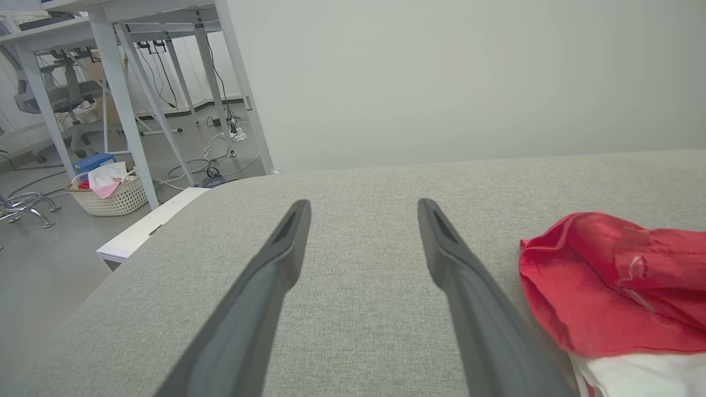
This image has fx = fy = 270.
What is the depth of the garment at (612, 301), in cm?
18.1
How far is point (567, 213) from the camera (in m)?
0.30
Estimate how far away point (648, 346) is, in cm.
16.2
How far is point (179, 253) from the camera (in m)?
0.34
